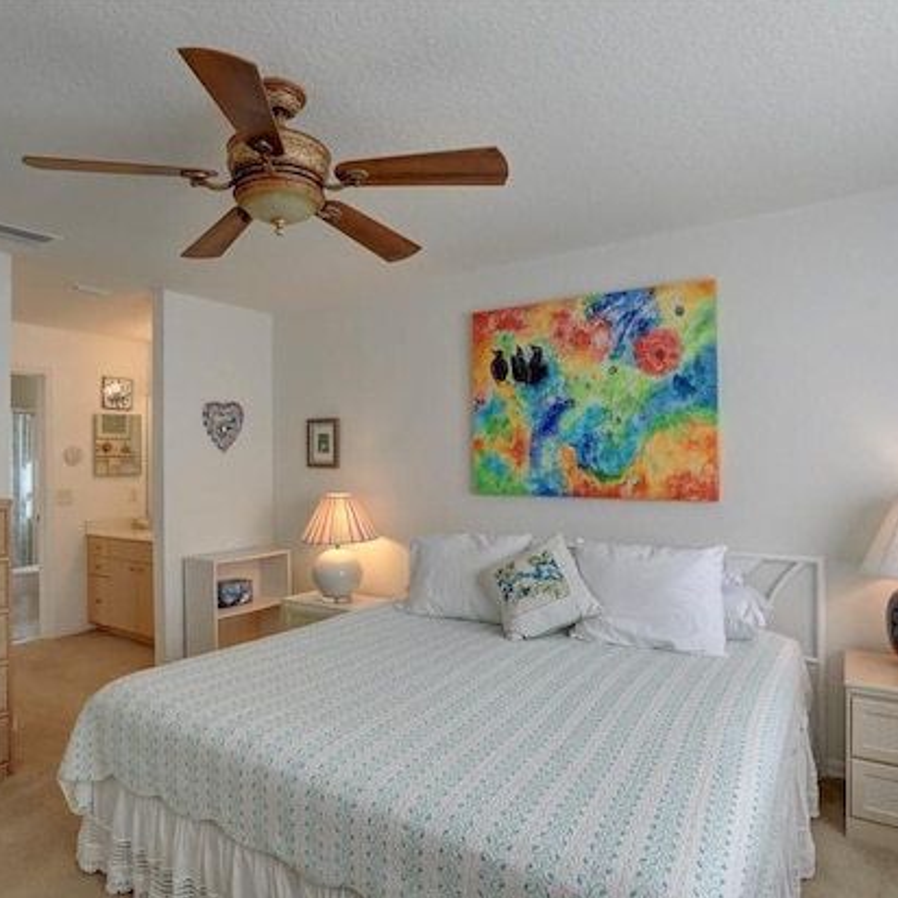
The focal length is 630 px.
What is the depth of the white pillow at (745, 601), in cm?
257.0
